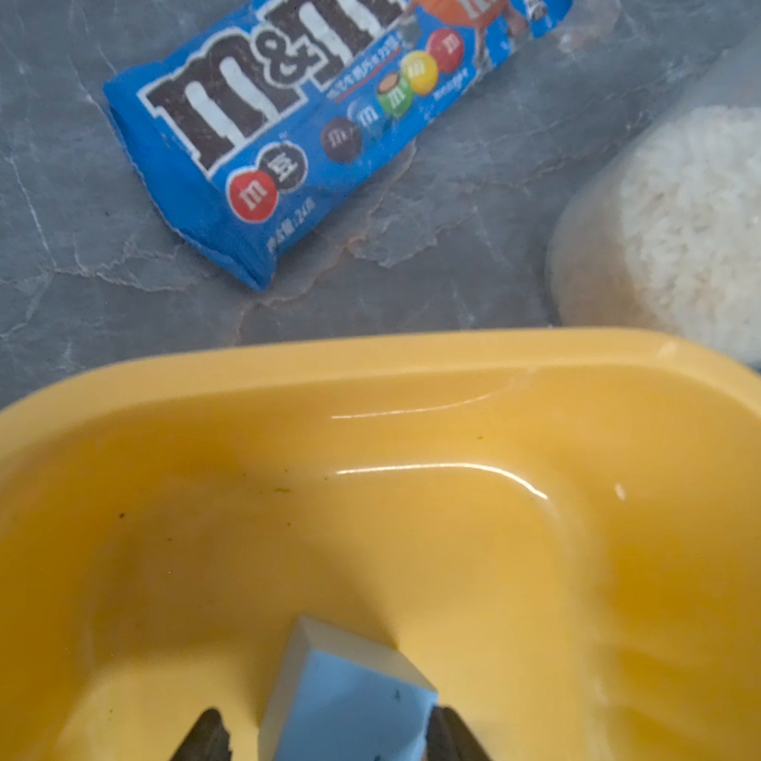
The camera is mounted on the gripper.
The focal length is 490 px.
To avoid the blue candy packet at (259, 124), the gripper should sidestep right.
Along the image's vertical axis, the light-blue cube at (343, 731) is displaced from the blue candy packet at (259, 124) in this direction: down.
